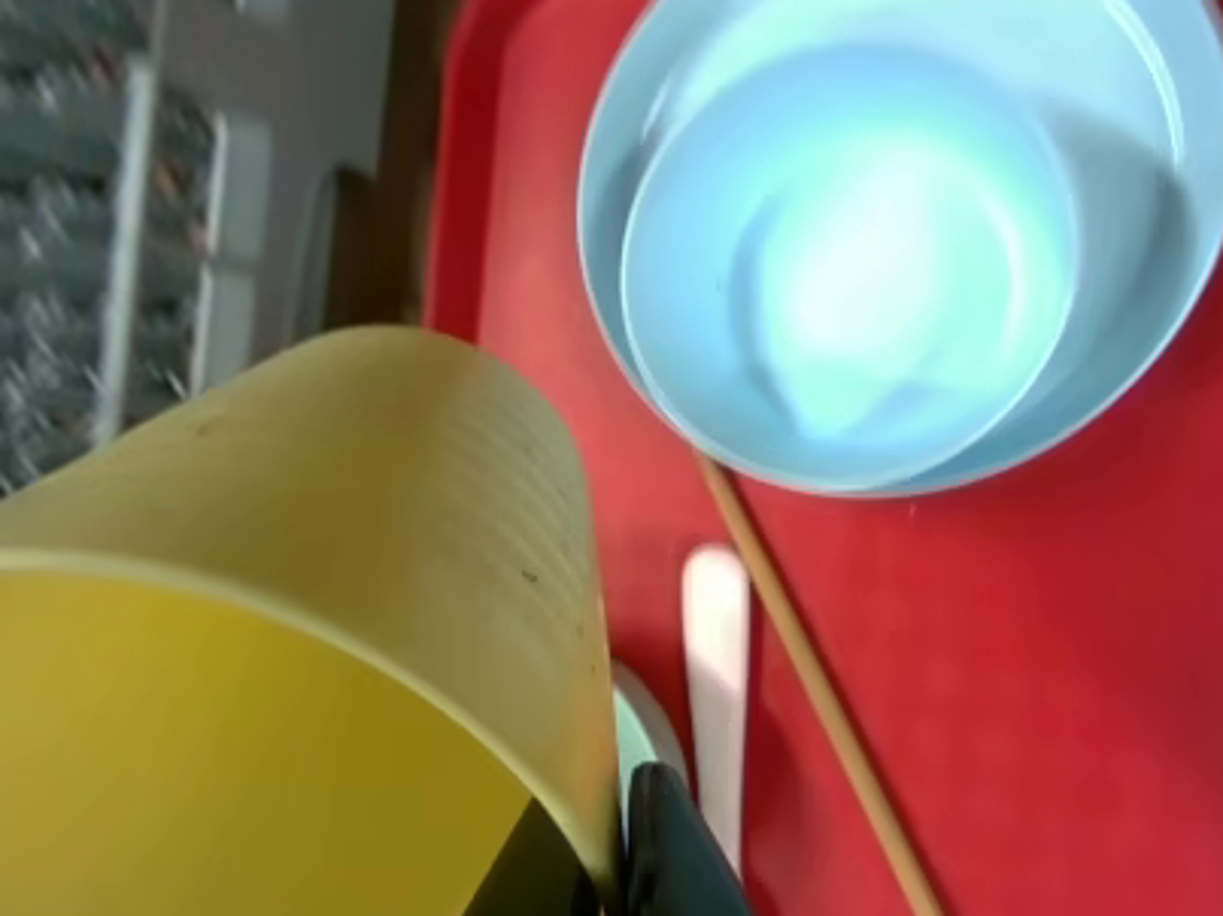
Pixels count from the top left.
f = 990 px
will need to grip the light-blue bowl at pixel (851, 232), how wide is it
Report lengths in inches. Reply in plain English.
Roughly 5.0 inches.

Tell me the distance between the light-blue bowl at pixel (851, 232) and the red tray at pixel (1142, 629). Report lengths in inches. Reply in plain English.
5.5 inches or so.

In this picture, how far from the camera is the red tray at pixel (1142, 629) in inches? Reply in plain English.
It's about 10.5 inches away.

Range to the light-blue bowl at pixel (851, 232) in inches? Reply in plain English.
Maybe 11.8 inches.

